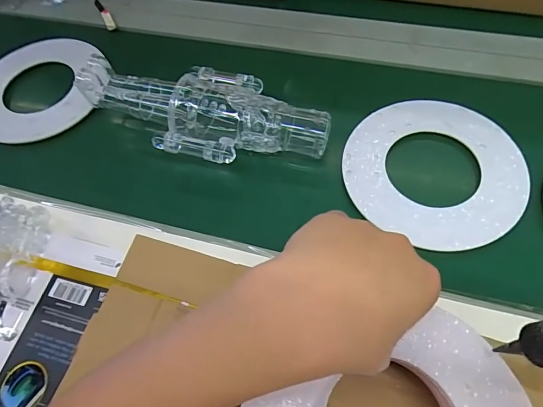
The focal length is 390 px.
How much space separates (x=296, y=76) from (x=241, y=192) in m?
0.177

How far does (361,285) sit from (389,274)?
21mm

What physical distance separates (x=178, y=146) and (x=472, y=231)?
32.8 centimetres

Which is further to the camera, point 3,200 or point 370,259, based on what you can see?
point 3,200

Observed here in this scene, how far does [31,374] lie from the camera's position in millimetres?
360

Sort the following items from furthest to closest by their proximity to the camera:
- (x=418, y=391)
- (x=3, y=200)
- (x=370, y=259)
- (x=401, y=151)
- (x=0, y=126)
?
(x=0, y=126) > (x=401, y=151) > (x=3, y=200) > (x=418, y=391) > (x=370, y=259)

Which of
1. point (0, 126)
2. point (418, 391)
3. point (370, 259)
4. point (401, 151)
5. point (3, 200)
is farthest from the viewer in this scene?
point (0, 126)

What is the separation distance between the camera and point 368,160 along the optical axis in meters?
0.441

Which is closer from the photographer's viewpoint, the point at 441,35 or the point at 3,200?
the point at 3,200

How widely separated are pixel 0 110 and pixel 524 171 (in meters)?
0.649

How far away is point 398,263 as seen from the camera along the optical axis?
0.207m

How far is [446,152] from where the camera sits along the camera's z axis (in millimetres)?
443

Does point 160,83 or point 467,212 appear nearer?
point 467,212

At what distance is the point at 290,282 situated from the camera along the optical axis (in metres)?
0.182

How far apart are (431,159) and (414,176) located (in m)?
0.032

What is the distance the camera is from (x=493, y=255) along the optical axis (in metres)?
0.385

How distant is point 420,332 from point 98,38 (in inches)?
22.86

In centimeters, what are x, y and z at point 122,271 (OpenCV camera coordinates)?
(-15.6, 7.1, 40.5)

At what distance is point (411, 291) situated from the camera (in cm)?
20.5

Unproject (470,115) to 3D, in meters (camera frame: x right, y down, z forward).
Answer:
(0.236, -0.104, 0.459)

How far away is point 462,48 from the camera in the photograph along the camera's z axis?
0.512 meters

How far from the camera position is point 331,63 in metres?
0.525

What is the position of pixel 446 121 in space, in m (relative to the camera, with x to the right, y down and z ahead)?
(0.208, -0.098, 0.460)
